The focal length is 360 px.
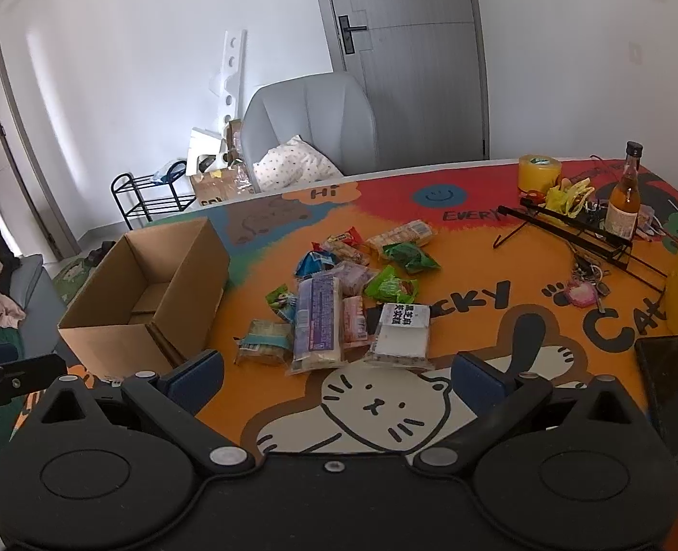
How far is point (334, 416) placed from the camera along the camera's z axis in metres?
0.316

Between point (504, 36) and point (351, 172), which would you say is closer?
point (351, 172)

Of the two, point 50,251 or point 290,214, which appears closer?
point 290,214

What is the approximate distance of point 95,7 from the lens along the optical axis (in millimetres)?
1473

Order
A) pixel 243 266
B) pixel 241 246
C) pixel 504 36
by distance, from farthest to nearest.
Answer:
1. pixel 504 36
2. pixel 241 246
3. pixel 243 266

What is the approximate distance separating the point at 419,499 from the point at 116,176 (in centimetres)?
296.2

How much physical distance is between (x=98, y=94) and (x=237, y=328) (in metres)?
2.552

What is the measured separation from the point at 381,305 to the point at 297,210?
309mm

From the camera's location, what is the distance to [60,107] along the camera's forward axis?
192.9 cm

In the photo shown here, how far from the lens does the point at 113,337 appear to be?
0.317m

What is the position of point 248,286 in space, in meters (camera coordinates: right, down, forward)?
(-0.128, 0.015, 0.497)

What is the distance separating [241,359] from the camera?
382 millimetres

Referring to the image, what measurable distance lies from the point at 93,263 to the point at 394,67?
2489 millimetres

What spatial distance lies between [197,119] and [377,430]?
228.1cm

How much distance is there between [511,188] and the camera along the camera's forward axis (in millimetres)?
581

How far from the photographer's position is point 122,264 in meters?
0.470

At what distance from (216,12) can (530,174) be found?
2.025 metres

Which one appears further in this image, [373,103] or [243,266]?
[373,103]

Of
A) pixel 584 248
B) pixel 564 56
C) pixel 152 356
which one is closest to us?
pixel 152 356

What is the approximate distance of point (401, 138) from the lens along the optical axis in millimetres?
2085

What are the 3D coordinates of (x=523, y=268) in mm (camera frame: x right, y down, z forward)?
(236, -8, 418)

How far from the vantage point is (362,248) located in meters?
0.508

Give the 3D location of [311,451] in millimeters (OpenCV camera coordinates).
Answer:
(-24, 156, 291)
